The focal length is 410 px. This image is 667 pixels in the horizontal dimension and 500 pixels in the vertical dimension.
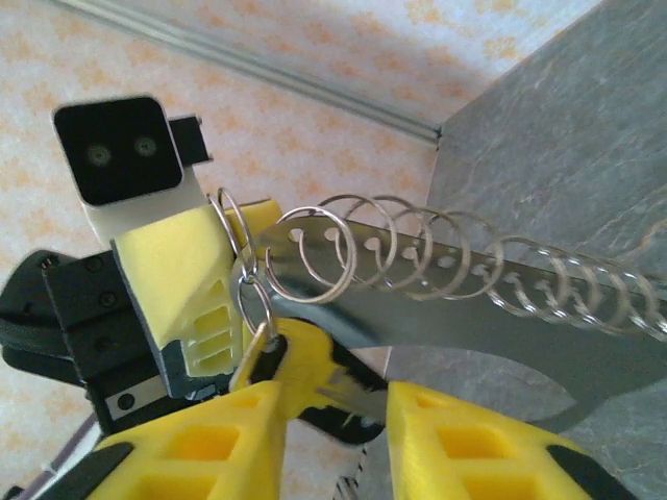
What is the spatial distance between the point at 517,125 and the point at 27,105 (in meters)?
0.81

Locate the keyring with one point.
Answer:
(417, 250)

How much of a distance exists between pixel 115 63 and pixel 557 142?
29.44 inches

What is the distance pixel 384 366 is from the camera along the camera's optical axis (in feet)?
2.71

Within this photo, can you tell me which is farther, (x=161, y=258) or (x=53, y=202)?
(x=53, y=202)

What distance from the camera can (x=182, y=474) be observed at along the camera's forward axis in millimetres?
58

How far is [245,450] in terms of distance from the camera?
0.06 m

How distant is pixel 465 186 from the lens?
25.01 inches

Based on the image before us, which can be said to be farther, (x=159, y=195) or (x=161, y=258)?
(x=159, y=195)

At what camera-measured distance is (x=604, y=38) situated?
43.0 cm

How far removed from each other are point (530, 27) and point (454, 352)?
435mm

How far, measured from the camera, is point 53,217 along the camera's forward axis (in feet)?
2.32

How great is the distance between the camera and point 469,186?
2.048 feet

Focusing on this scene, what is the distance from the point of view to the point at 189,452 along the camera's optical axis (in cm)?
7.2

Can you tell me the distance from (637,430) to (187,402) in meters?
0.31

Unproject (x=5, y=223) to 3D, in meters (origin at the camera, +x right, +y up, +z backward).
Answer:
(-0.568, 0.040, -0.690)

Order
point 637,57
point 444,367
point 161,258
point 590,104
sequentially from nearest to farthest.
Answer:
point 161,258, point 637,57, point 590,104, point 444,367

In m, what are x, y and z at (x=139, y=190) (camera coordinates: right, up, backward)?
(-0.083, 0.024, -0.170)
